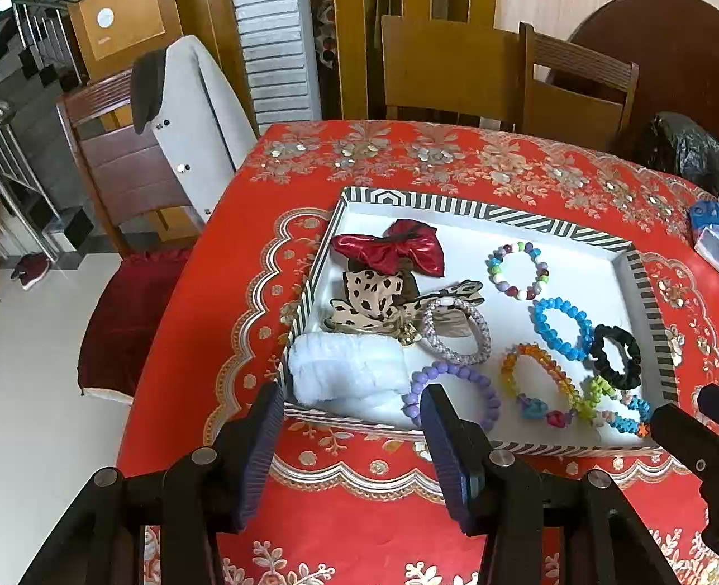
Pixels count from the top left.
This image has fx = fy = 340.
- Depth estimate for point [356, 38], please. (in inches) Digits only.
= 29.6
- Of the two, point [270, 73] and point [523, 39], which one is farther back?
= point [270, 73]
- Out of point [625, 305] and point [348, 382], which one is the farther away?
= point [625, 305]
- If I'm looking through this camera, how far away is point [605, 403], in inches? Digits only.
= 8.8
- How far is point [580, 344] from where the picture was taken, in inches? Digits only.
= 10.2
